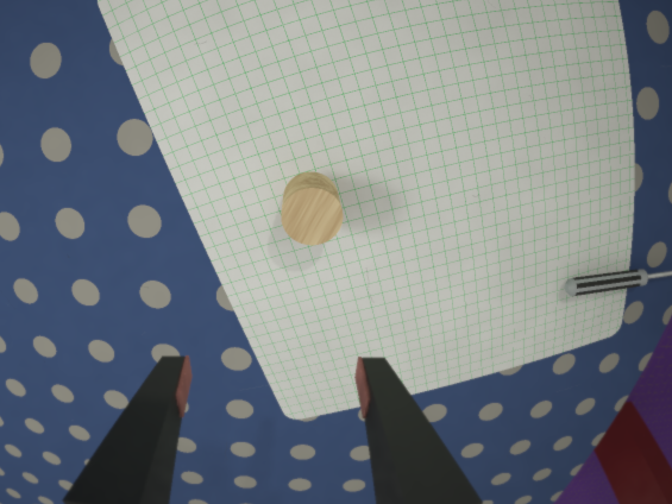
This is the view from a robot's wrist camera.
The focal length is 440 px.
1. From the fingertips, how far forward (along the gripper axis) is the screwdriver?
10.6 cm
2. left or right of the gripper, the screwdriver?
Right
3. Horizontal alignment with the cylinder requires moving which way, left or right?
Right
